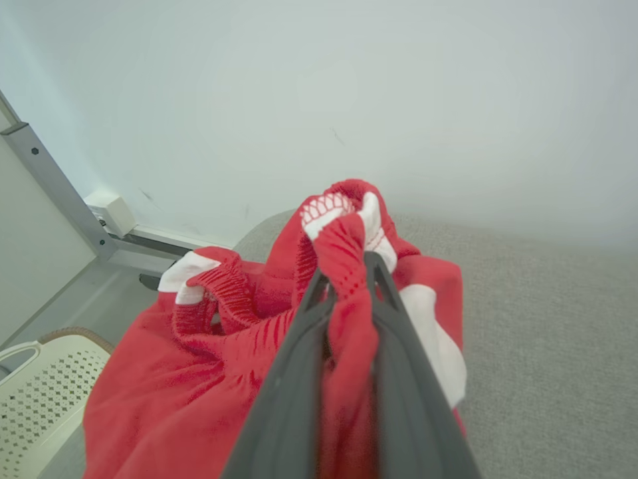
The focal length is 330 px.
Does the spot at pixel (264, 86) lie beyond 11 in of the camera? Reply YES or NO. YES.
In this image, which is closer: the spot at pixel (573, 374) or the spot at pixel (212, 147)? The spot at pixel (573, 374).
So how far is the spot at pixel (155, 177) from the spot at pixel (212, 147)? 6.8 in.
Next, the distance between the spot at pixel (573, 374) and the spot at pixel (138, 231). 31.9 in.
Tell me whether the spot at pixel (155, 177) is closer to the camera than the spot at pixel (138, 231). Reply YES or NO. YES.
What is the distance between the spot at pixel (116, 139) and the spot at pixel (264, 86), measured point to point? 13.4 in.
